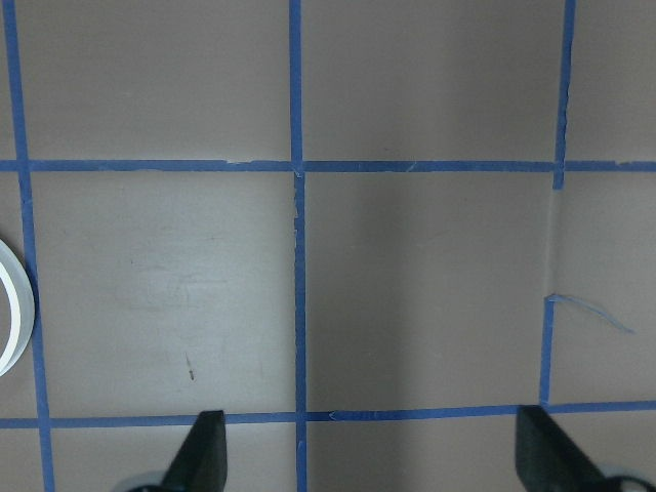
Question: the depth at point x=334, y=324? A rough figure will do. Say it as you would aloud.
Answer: Forty-five centimetres.

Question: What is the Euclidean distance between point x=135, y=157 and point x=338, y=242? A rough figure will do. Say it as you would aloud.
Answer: Nineteen centimetres.

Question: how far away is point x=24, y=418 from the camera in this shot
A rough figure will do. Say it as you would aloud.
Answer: Forty-four centimetres.

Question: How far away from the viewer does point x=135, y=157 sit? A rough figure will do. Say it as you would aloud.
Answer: Forty-two centimetres.

